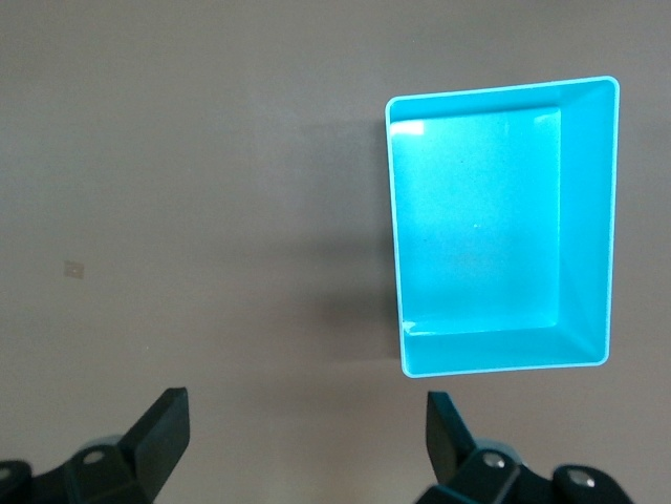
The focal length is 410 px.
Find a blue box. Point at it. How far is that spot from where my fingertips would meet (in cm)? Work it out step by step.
Where the fingertips would meet: at (311, 401), depth ≈ 16.4 cm
Blue box: at (501, 172), depth ≈ 53.0 cm
Ahead = object depth − fingertip depth = 53.0 − 16.4 = 36.6 cm
Right of the fingertips ≈ 22.5 cm
Down from the fingertips ≈ -16.6 cm
Straight-line distance = √(ahead² + right² + down²) = √(36.6² + 22.5² + (-16.6)²) = 46.1 cm
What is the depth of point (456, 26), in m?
0.502
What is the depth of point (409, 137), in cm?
52.7
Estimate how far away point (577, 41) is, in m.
0.499
